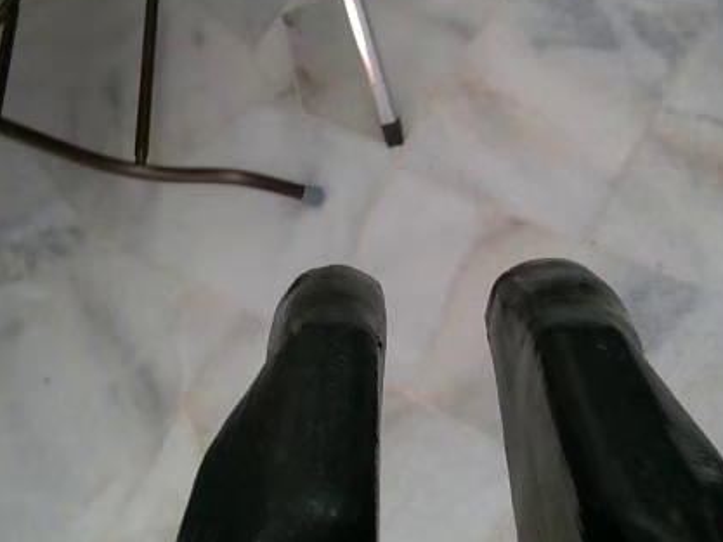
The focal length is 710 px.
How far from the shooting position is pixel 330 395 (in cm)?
6.7

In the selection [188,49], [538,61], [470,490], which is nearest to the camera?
[470,490]

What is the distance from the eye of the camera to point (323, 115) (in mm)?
917

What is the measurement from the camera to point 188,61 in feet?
3.369

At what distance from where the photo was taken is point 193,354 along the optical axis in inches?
33.43

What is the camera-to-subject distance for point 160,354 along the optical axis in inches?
33.94

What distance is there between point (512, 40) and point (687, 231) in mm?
331

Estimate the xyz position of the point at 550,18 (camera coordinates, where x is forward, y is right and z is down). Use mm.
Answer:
(874, 242, -324)

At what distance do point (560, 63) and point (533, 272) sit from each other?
0.831 meters

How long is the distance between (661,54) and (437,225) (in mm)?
339

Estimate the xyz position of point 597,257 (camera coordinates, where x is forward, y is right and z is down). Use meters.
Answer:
(0.752, 0.257, -0.015)

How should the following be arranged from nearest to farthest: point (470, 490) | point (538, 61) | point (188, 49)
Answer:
point (470, 490), point (538, 61), point (188, 49)

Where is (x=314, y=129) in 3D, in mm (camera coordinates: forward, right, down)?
(914, -61, -186)

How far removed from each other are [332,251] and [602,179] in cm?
32.6

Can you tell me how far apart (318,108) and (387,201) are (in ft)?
0.576

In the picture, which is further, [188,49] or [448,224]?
[188,49]

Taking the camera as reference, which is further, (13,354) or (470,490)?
(13,354)

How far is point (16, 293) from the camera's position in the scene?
3.148 ft

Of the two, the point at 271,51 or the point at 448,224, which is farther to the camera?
the point at 271,51

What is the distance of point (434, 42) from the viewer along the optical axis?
91.6 centimetres

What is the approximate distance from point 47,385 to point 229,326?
255 mm

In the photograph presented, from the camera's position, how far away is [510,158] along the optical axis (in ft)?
2.707

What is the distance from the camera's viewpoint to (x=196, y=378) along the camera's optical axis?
83.8 centimetres
